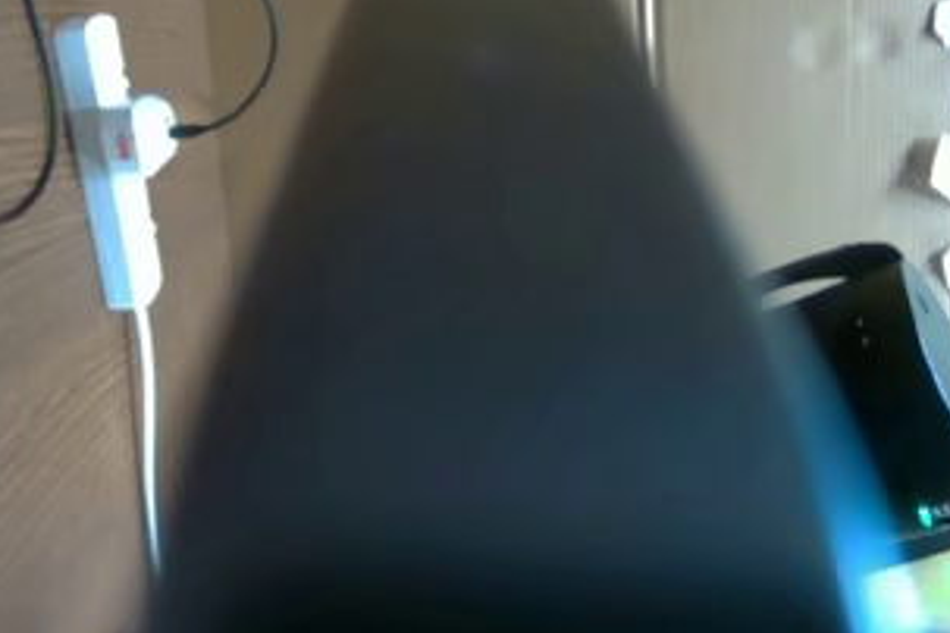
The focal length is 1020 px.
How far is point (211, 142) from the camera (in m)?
1.022
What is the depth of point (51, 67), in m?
0.662
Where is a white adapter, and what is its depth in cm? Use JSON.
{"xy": [123, 142], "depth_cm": 68.0}
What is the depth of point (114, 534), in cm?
71.7
